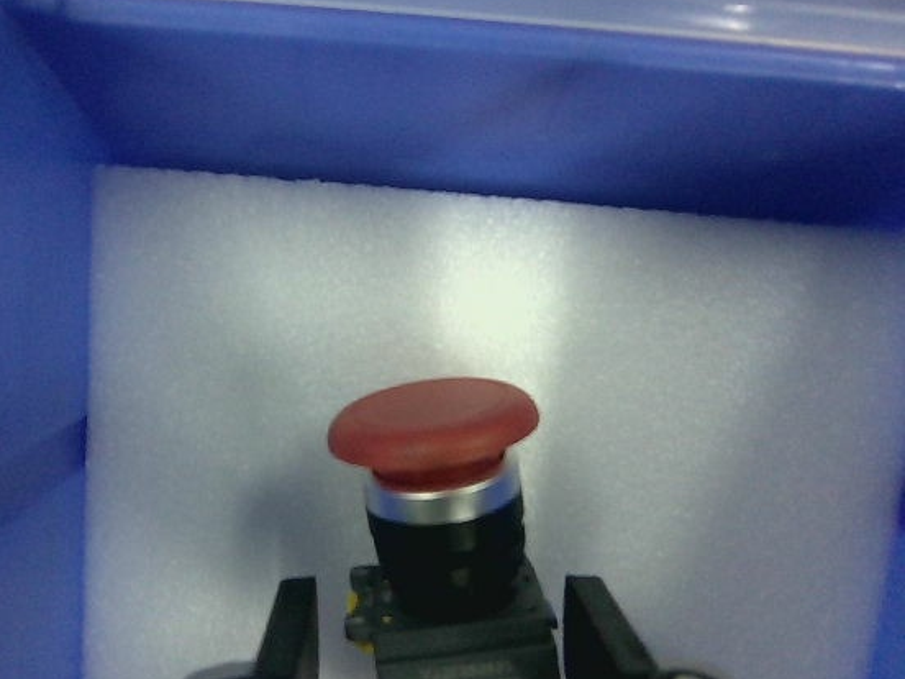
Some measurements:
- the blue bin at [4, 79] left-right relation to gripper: Left
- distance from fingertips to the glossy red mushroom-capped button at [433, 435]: 5.1 centimetres
